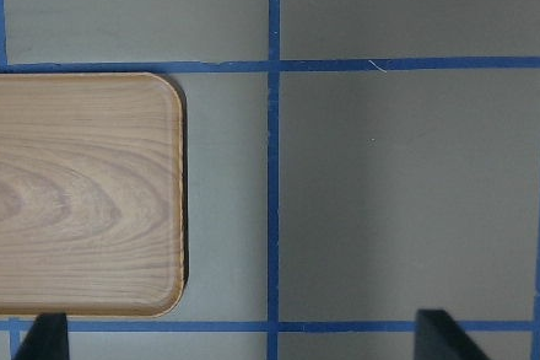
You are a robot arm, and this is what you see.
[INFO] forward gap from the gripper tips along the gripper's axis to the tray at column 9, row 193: 35.9 cm
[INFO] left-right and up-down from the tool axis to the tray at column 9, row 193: Left: 18.5 cm, down: 5.0 cm
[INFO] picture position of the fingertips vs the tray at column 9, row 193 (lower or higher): Lower
